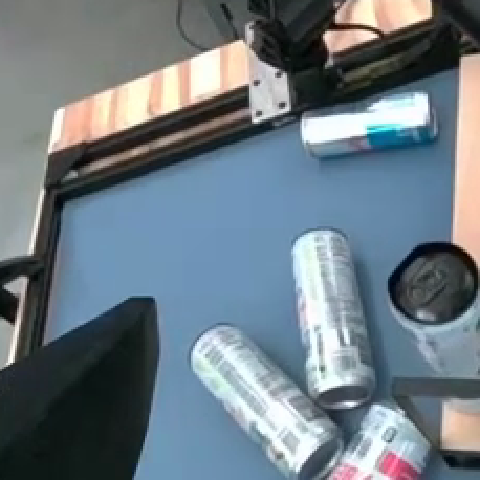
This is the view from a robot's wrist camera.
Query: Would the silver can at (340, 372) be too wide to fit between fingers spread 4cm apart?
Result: yes
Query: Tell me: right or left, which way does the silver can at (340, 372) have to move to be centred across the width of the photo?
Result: left
